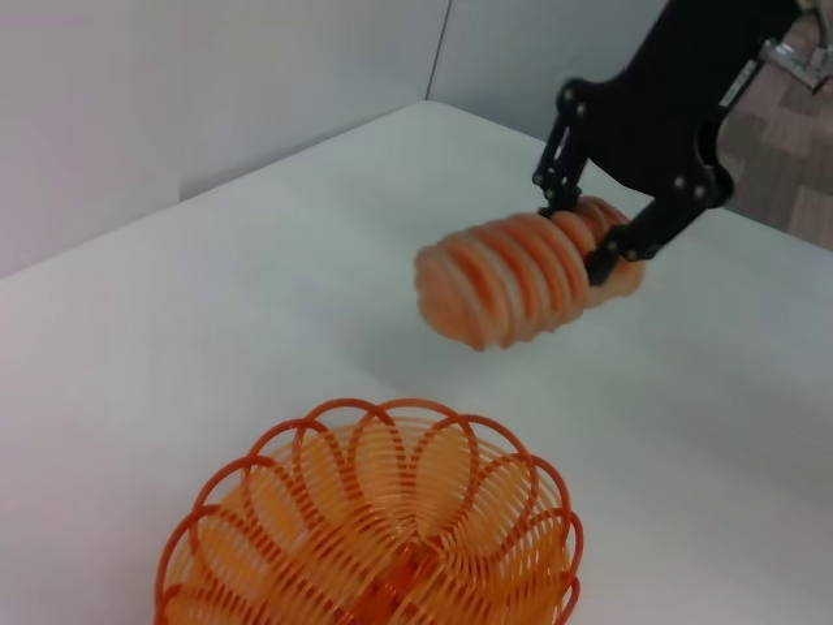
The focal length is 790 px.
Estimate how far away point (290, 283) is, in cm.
48.0
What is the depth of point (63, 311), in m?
0.411
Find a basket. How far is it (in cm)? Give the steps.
Position in the image: (404, 511)
Opposite edges: (190, 512), (573, 512)
Span in pixels = 573 - 190 = 383 px
Real span: about 14.3 cm
Depth = focal length * real span / span in pixels = 790 * 14.3 / 383 = 29.5 cm
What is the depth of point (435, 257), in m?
0.351
